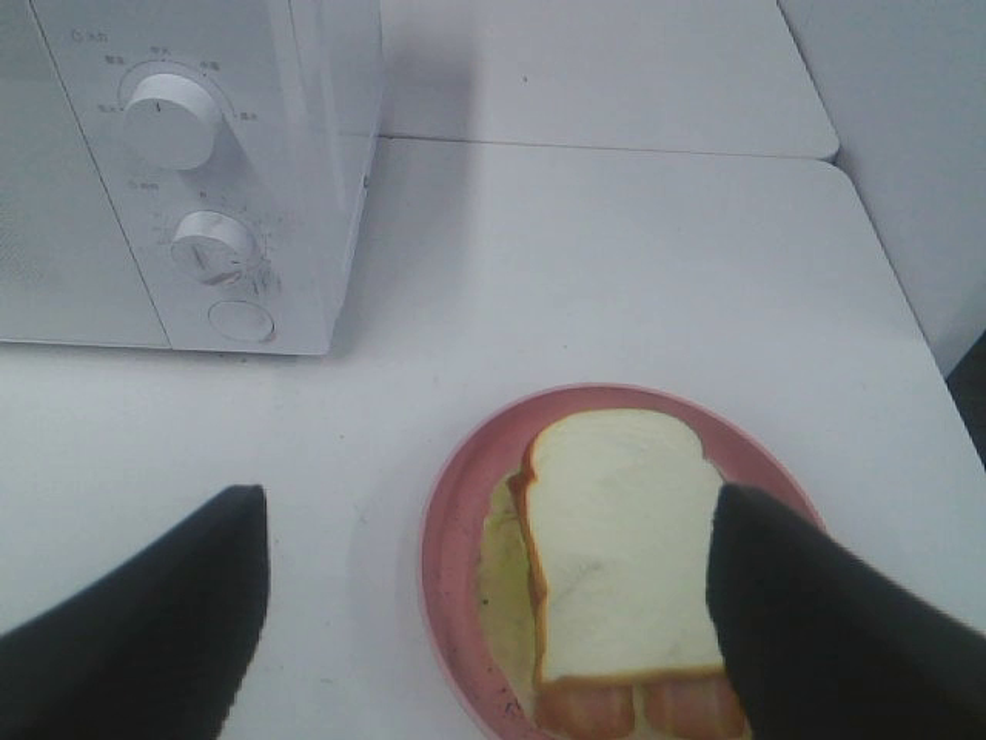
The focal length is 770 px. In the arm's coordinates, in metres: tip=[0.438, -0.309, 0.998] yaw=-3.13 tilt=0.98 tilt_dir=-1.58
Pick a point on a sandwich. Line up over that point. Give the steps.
Sandwich: pixel (624, 546)
Spot straight below the gripper: below the picture
Offset right in the picture ≈ 0.076 m
Offset up in the picture ≈ 0.083 m
Picture right, in the arm's axes = (cos(yaw), sin(yaw)) = (cos(-3.13), sin(-3.13)) = (-1.000, -0.012)
Picture up, in the arm's axes = (-sin(yaw), cos(yaw)) = (0.012, -1.000)
Move = offset right * picture right + offset up * picture up = 0.076 * (-1.000, -0.012) + 0.083 * (0.012, -1.000) = (-0.075, -0.084) m
Goal = tip + move = (0.438, -0.309) + (-0.075, -0.084) = (0.363, -0.393) m
Length of the move = sqrt((-0.075)^2 + (-0.084)^2) = 0.113 m
Lined up already (within 0.02 m)? 0.113 >= 0.02, so no
